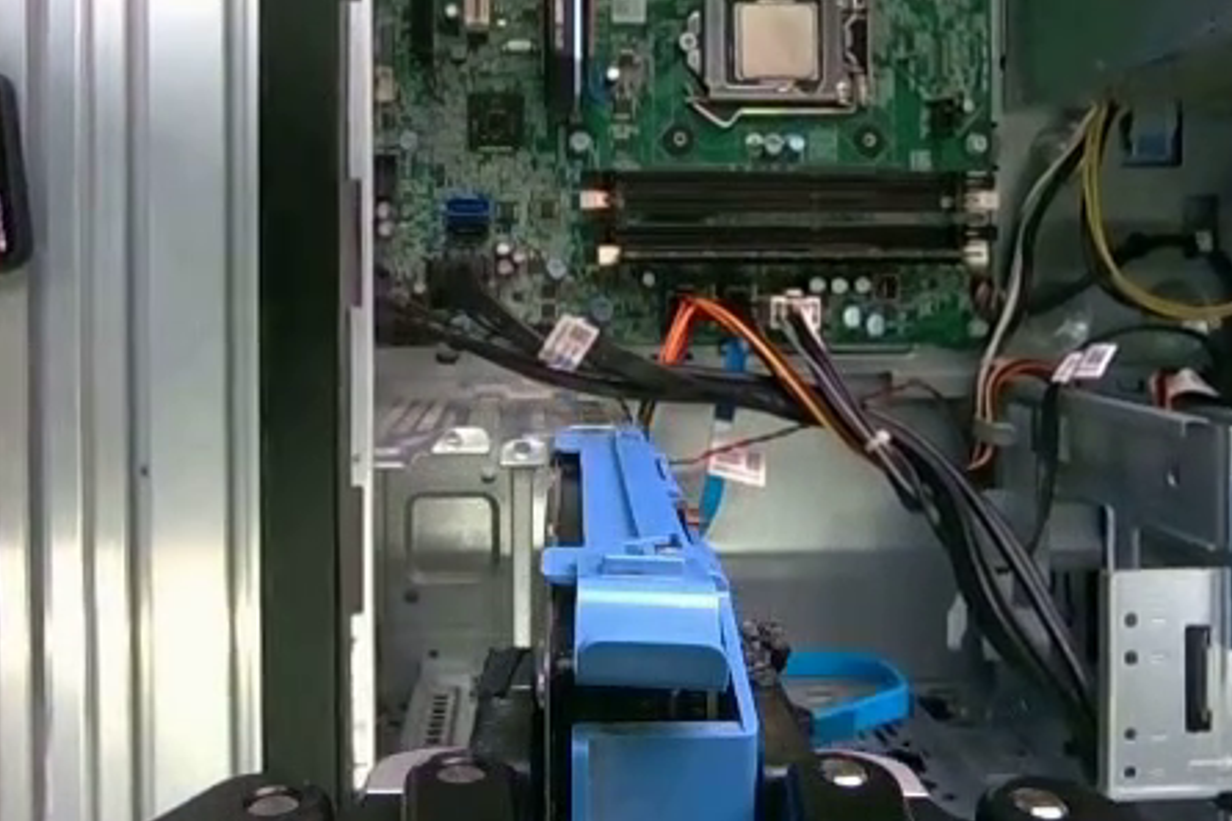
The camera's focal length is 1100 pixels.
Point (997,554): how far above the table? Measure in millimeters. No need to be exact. 76 mm
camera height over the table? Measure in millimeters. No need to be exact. 430 mm
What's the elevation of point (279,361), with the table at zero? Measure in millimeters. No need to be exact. 166 mm
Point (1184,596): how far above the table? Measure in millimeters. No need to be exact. 144 mm
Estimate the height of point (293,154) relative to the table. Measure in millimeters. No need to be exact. 164 mm
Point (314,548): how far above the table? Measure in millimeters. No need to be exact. 166 mm
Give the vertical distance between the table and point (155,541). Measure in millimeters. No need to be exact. 0 mm
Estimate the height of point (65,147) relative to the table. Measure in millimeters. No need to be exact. 0 mm
